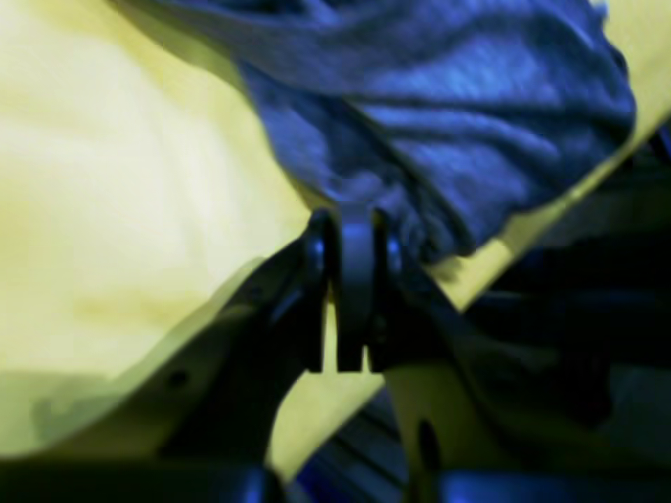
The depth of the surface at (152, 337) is 5.7 inches.
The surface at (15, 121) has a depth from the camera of 5.0 inches.
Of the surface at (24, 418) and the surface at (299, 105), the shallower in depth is the surface at (24, 418).
